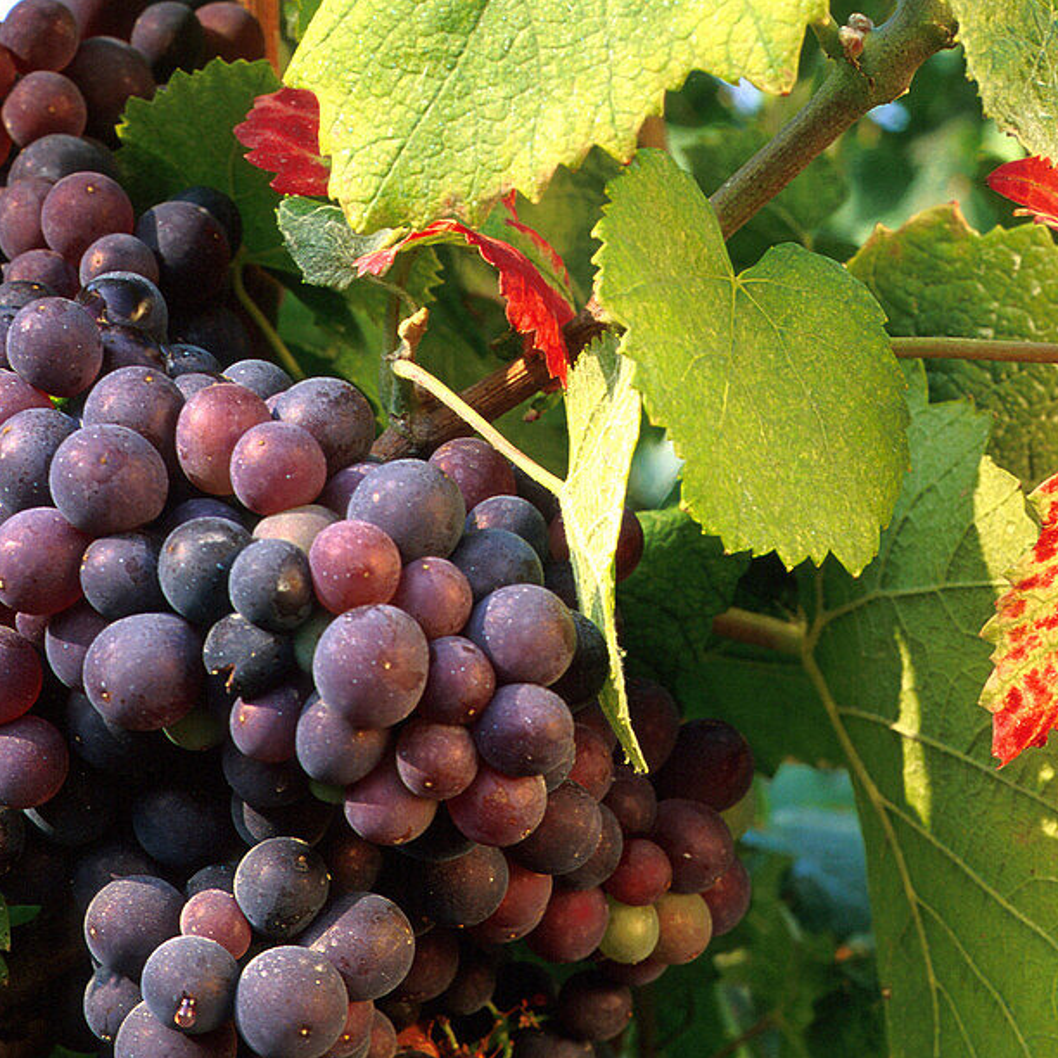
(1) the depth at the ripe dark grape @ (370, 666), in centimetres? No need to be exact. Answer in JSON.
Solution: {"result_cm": 31}
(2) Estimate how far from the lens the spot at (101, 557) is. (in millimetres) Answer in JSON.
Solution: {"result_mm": 326}
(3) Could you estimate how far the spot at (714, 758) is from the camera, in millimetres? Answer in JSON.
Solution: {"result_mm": 384}
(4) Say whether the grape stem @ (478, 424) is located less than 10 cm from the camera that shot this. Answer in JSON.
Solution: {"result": false}
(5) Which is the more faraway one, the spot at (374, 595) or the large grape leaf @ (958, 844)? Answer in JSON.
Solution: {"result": "large grape leaf @ (958, 844)"}
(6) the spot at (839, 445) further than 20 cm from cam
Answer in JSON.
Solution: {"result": true}
